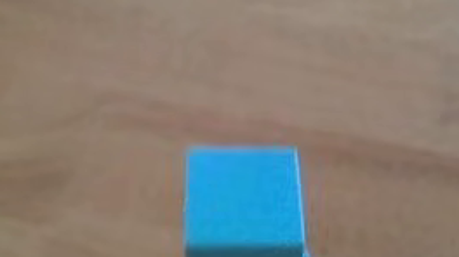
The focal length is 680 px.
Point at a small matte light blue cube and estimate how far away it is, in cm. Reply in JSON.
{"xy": [242, 214], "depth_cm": 17.3}
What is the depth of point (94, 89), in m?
0.32
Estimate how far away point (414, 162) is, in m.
0.29
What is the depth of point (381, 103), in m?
0.31
